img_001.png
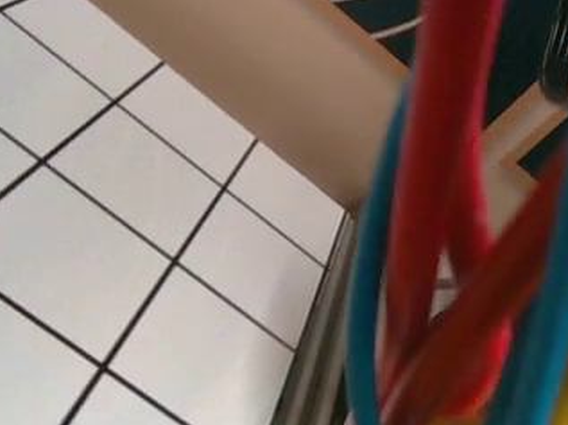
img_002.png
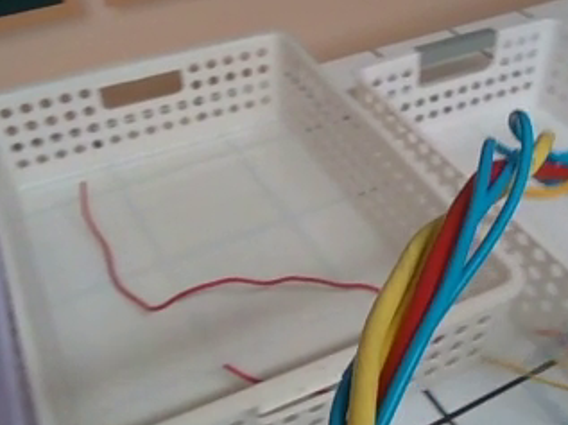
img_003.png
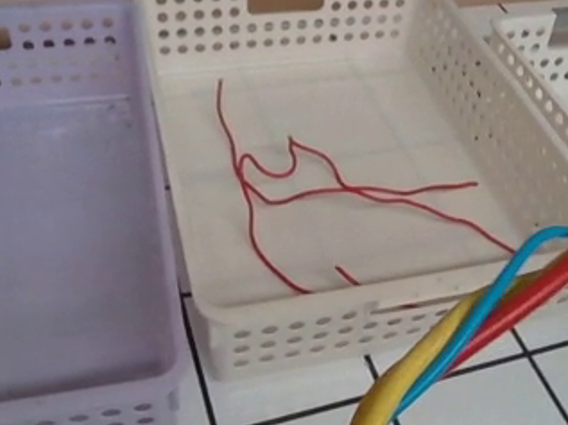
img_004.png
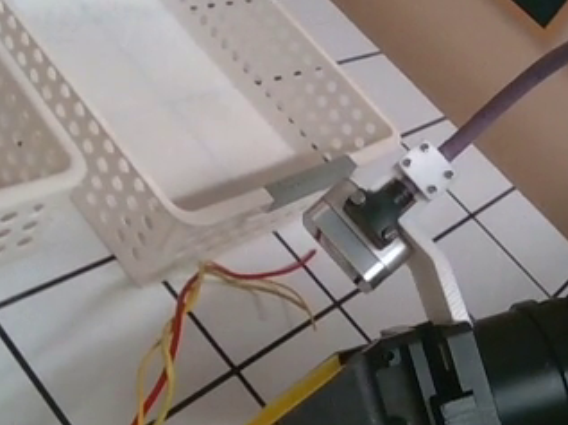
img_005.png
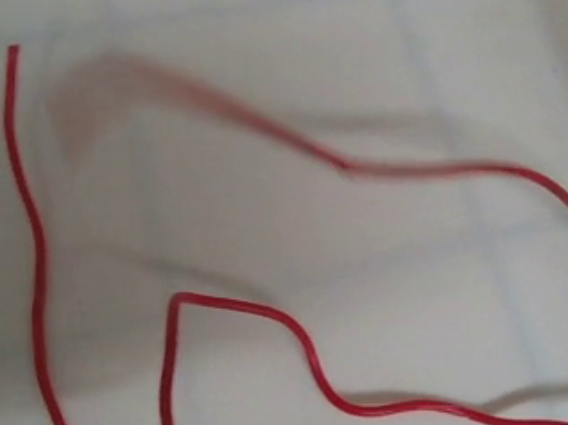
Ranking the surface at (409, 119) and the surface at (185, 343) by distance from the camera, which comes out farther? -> Comparing the surface at (409, 119) with the surface at (185, 343), the object at greater depth is the surface at (409, 119).
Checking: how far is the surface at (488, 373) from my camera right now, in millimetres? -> From the lens, the surface at (488, 373) is about 205 mm away.
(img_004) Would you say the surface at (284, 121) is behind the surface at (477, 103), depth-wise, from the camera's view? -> No
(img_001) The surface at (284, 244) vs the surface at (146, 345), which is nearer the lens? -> The surface at (284, 244) and the surface at (146, 345) differ in depth, and the closer of them is the surface at (146, 345).
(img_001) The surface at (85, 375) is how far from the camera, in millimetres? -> The camera is separated from the surface at (85, 375) by 359 mm.
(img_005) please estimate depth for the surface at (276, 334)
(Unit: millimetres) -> The range from the camera to the surface at (276, 334) is 204 mm.
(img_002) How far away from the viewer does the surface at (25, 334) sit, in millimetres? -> The depth at the surface at (25, 334) is 358 mm.
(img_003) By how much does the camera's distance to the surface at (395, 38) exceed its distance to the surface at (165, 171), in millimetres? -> Subtracting the depth of the surface at (165, 171) from that of the surface at (395, 38) gives 225 mm.
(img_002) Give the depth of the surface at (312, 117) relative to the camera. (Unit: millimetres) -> Relative to the camera, the surface at (312, 117) sits at a depth of 581 mm.
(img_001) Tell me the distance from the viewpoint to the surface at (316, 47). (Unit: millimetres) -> The distance from the camera to the surface at (316, 47) is 632 mm.
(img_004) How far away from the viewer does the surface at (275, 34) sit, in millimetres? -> The range from the camera to the surface at (275, 34) is 560 mm.
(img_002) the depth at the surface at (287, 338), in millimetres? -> Along the camera's viewing axis, the surface at (287, 338) is 450 mm out.
